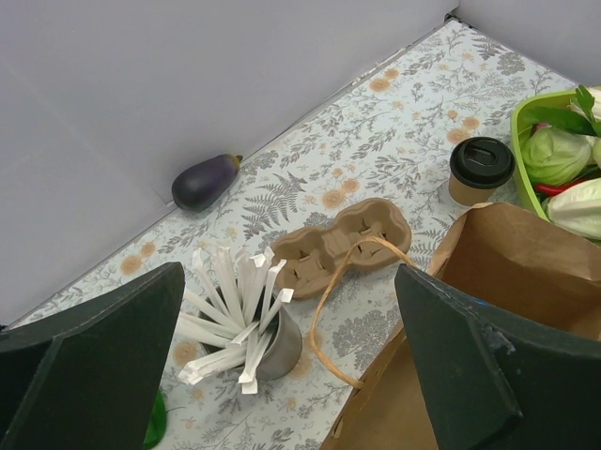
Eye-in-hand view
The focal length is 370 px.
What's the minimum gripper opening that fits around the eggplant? about 68 mm
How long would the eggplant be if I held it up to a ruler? about 133 mm
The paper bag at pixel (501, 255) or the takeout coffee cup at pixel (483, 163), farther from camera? the takeout coffee cup
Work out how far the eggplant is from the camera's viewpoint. about 649 mm
